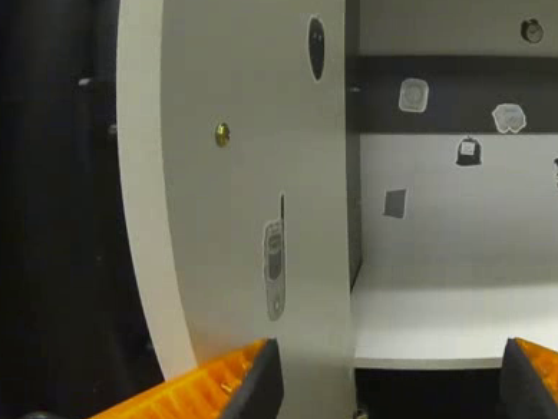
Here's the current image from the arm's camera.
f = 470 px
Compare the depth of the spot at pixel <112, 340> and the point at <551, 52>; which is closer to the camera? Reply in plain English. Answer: The point at <551, 52>, I think.
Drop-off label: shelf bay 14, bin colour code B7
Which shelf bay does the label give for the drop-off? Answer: Shelf bay 14
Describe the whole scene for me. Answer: A pale cabinet or shelf unit with an open compartment is seen up close, with small grey and black stickers on its surfaces. A small shiny gold-coloured piece is on the side panel, and the area to the left is very dark. Orange and black gripper fingers reach in from the bottom of the picture.
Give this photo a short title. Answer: Gripper facing a stickered cabinet
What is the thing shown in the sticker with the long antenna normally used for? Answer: It looks like an old mobile phone, which is used for making calls.
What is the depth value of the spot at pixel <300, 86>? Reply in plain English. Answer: Roughly 21 cm.
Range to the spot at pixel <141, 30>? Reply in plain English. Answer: Around 10 cm.
